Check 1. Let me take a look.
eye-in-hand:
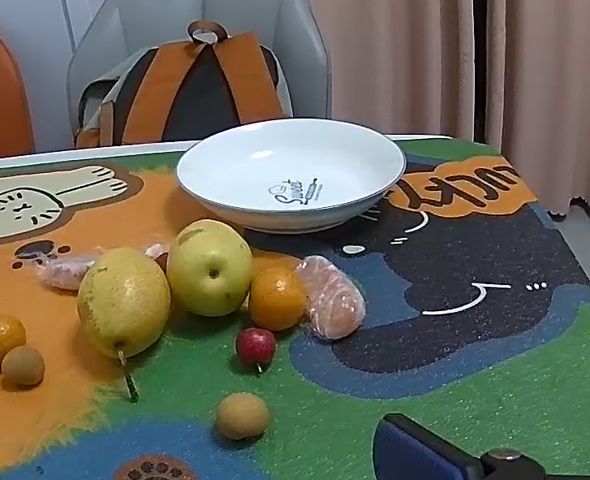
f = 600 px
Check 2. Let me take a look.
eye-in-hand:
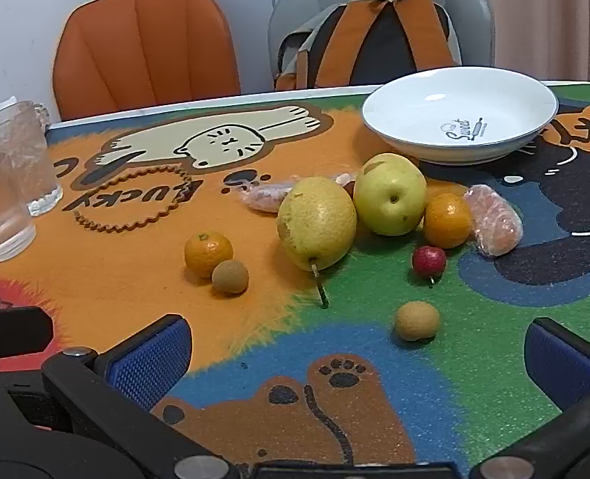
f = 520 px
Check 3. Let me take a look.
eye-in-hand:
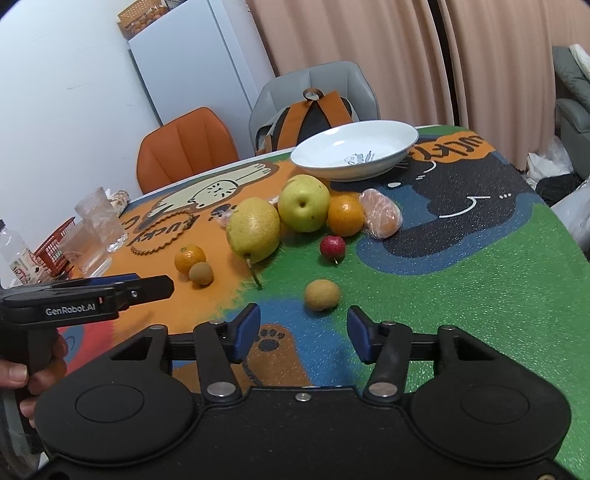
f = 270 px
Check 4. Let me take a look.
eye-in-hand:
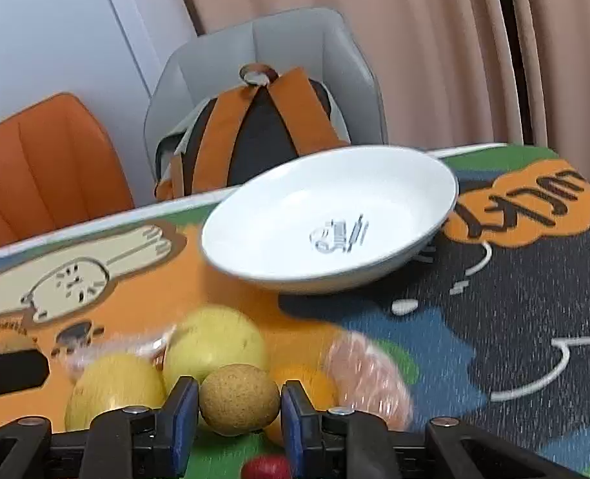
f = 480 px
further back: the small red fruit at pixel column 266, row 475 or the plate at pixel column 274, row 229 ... plate
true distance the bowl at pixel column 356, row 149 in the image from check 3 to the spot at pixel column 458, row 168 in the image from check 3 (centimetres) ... 18.4
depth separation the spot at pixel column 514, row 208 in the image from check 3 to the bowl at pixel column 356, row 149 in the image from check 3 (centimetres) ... 21.5
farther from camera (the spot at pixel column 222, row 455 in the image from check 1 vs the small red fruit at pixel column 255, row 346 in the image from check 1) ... small red fruit at pixel column 255, row 346 in the image from check 1
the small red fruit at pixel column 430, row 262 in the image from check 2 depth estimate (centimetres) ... 35.1
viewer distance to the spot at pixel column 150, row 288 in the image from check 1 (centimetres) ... 36.3
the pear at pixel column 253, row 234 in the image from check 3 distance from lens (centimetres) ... 26.4
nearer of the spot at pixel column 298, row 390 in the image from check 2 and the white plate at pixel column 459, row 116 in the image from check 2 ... spot at pixel column 298, row 390 in the image from check 2
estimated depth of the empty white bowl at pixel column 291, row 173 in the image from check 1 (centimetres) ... 58.4
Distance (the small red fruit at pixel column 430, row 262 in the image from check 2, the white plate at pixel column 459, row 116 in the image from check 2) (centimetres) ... 25.8
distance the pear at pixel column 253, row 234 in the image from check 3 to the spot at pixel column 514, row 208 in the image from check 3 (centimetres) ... 28.3
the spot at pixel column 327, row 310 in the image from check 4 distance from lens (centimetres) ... 32.1
